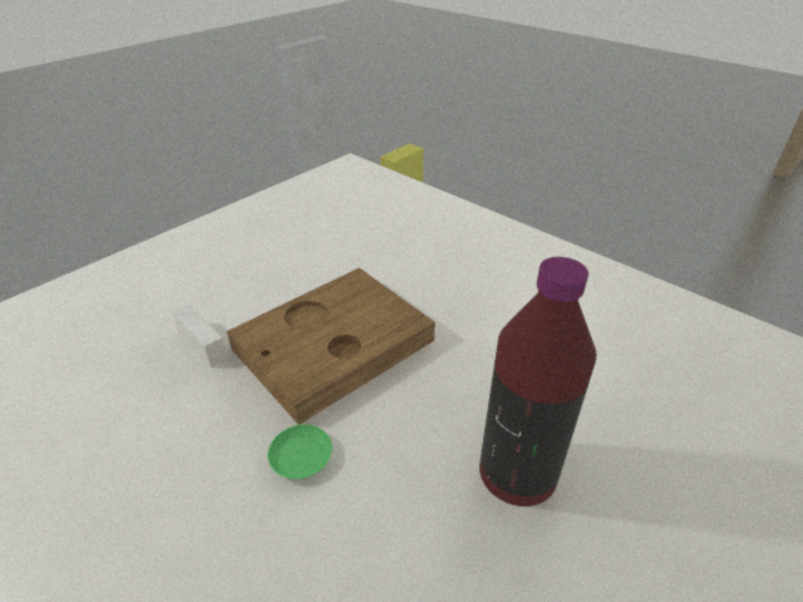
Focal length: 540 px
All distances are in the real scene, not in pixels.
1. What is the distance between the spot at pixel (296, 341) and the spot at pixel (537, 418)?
275 mm
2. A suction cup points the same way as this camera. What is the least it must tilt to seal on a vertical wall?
39°
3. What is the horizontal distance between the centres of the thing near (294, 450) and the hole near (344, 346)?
117 mm
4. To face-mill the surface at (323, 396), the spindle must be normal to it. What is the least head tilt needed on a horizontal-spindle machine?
1°
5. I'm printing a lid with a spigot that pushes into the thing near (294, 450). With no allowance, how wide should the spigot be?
54 mm
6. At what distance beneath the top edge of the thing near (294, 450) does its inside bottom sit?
7 mm
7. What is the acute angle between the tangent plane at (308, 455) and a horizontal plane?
0°
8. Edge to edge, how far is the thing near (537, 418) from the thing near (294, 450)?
129 mm
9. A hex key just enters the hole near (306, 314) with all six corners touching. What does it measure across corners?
48 mm
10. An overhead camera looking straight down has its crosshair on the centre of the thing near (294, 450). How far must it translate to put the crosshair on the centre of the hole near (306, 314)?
163 mm
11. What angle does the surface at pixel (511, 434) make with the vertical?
0°
